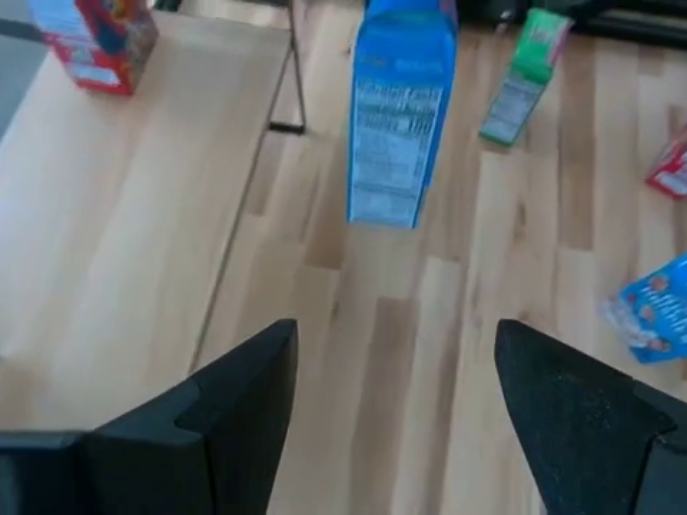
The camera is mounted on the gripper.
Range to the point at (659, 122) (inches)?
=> 21.5
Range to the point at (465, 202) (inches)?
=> 20.1
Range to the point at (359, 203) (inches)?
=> 9.9
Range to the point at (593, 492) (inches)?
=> 2.7
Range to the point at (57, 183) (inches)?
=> 14.0
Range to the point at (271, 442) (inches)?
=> 3.3
